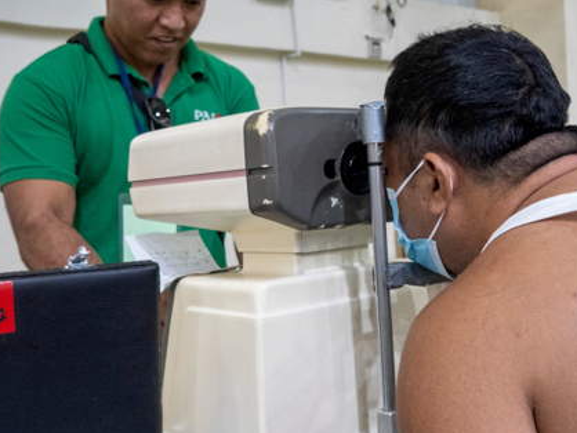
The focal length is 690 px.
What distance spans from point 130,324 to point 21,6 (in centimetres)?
275

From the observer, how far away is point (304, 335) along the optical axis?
83cm

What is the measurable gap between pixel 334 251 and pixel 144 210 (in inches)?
11.3

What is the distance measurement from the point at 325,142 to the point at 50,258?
2.09 feet

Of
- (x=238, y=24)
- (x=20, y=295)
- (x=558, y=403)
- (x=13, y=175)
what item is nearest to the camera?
(x=558, y=403)

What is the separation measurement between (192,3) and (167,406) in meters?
0.89

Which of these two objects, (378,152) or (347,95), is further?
(347,95)

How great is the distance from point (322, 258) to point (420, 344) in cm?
28

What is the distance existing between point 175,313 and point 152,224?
303 millimetres

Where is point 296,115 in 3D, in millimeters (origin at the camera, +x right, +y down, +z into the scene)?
(10, -121, 824)

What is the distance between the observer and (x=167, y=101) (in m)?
1.57

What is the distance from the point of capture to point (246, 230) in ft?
3.13

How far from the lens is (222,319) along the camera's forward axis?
848 millimetres

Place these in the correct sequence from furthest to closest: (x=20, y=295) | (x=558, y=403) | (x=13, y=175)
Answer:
1. (x=13, y=175)
2. (x=20, y=295)
3. (x=558, y=403)

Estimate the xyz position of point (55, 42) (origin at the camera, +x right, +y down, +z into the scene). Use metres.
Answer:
(-1.07, -0.81, 3.31)

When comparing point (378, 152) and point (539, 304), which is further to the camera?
point (378, 152)

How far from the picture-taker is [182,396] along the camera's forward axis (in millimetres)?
915

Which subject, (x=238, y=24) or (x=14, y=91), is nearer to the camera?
(x=14, y=91)

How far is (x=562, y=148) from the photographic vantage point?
0.78 metres

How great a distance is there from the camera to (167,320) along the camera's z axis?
972 mm

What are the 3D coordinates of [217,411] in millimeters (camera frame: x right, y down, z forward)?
(-86, 238, 851)

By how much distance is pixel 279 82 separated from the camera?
4.08 m

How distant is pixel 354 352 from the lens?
877 mm
